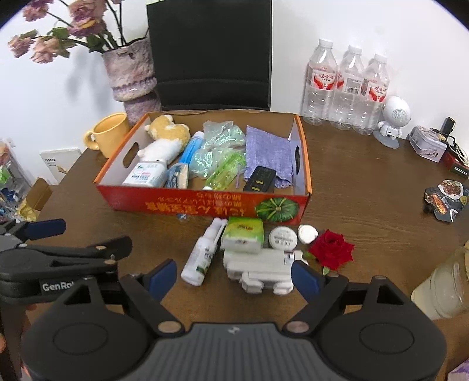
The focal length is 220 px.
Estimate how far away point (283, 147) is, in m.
0.417
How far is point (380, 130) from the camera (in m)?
0.467
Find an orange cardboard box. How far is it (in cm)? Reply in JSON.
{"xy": [205, 202], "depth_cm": 29.6}
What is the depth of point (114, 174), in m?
0.342
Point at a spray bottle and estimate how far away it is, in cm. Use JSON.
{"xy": [202, 255], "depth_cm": 26.6}
